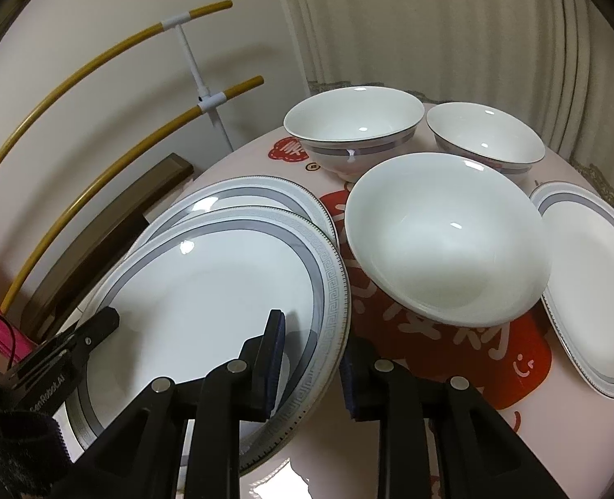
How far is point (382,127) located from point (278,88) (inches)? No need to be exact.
58 in

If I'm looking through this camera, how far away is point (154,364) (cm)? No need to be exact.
14 cm

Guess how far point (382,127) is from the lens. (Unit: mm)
215 mm

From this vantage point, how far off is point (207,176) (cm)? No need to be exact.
32 cm

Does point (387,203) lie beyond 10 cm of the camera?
yes

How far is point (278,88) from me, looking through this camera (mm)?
1351 mm

